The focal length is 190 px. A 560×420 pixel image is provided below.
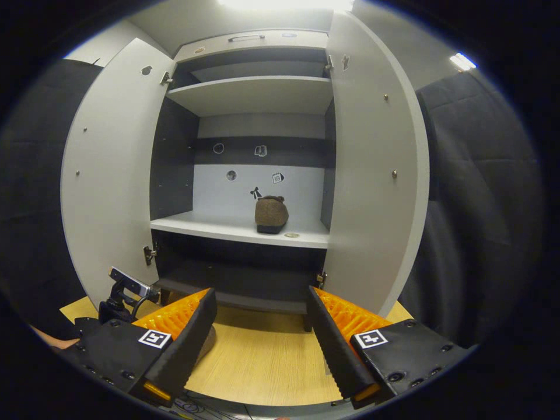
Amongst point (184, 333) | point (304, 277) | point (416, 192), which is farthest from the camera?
point (304, 277)

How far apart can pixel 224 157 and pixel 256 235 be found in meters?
0.38

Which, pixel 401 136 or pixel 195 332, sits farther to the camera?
pixel 401 136

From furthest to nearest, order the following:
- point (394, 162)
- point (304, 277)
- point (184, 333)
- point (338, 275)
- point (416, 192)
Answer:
point (304, 277) > point (338, 275) > point (394, 162) > point (416, 192) > point (184, 333)

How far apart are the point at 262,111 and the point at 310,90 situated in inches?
8.54

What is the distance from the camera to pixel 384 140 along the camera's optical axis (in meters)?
0.16

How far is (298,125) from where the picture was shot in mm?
589

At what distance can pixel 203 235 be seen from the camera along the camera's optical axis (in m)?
0.40

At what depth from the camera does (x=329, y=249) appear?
0.36 metres

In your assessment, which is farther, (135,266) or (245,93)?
(245,93)

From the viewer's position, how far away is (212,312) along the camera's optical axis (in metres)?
0.12

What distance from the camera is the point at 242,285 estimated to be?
18.84 inches

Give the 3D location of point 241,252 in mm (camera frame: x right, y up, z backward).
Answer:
(-138, -178, -656)

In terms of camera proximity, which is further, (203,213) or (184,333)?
(203,213)

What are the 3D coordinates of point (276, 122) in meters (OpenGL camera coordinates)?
(-0.005, 0.347, -0.591)

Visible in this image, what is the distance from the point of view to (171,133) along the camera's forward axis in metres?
0.46

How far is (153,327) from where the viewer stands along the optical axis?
0.07 m

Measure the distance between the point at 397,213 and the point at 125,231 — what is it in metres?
0.50

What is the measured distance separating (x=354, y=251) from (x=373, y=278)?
6.9 cm

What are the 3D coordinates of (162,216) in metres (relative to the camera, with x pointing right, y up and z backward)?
(-0.346, -0.019, -0.474)

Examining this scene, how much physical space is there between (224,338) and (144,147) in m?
0.60

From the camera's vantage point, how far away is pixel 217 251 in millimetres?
657

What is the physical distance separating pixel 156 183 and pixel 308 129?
52.4 cm
